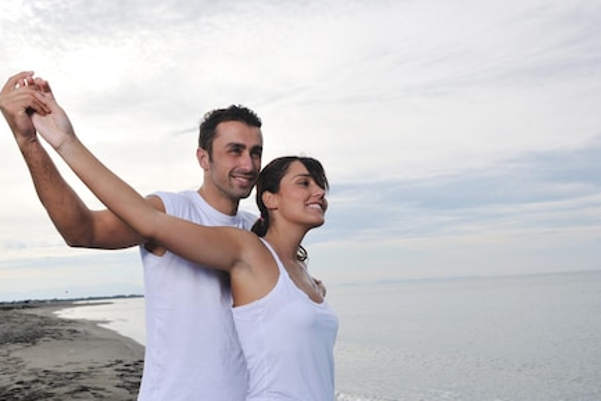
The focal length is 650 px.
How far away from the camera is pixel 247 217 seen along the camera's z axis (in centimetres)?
320

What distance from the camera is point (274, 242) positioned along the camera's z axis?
2867mm

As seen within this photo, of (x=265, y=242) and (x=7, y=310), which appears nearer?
(x=265, y=242)

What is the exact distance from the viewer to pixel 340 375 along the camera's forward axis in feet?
58.3

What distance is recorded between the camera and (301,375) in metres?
2.44

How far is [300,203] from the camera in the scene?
9.29ft

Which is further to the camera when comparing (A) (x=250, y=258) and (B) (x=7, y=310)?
(B) (x=7, y=310)

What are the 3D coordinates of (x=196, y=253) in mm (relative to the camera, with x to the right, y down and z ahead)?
(-402, 204, 2471)

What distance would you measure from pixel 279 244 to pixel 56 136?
103 cm

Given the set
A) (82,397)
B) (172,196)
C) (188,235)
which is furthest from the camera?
(82,397)

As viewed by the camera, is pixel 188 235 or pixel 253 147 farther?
pixel 253 147

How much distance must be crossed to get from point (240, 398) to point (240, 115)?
1.27 meters

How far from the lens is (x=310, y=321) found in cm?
248

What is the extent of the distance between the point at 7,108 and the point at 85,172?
40 centimetres

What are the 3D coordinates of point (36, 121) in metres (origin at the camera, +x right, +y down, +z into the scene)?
(-1.03, -0.31, 2.51)

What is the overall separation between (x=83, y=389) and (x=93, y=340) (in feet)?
41.9

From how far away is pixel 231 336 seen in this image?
104 inches

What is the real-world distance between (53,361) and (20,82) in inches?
563

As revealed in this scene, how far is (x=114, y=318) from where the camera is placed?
167ft

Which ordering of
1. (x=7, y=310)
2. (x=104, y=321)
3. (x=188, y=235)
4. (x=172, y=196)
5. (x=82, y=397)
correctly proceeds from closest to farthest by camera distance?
(x=188, y=235), (x=172, y=196), (x=82, y=397), (x=104, y=321), (x=7, y=310)

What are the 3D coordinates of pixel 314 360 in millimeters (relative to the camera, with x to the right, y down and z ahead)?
(53, 617, 2470)

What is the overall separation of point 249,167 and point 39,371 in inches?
468

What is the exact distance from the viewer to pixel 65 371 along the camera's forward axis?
13.2 metres
